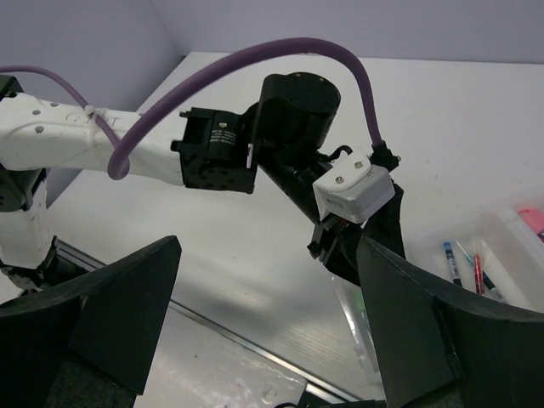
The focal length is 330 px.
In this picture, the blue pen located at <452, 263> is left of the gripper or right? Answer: right
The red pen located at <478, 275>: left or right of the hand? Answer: right
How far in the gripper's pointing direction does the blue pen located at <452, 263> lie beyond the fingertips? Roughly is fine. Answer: 16 cm
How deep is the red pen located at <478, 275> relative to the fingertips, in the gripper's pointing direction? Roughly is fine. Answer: 13 cm
